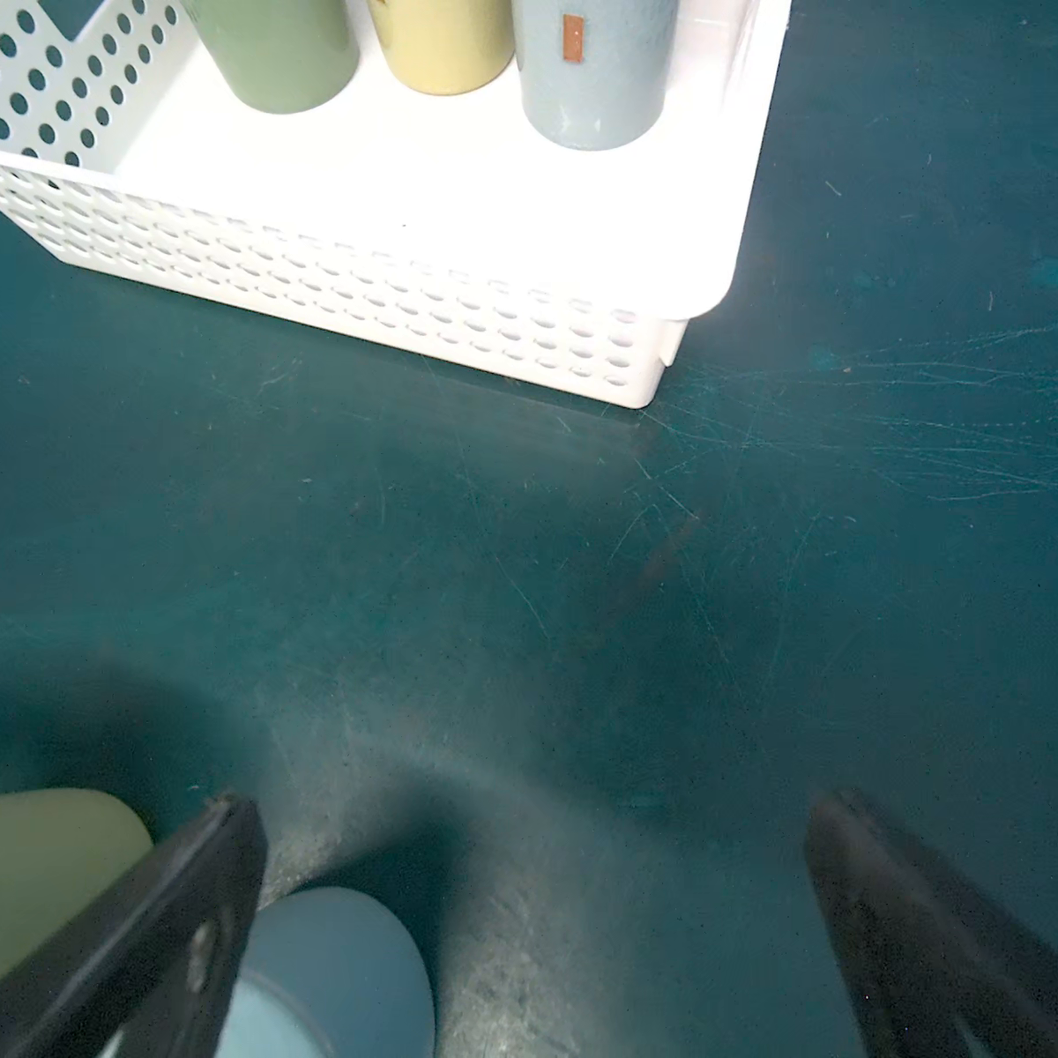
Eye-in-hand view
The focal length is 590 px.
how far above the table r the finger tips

13.9 cm

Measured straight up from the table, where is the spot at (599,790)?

0.0 cm

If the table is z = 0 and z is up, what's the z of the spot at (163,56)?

1.6 cm

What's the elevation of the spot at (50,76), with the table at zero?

5.1 cm

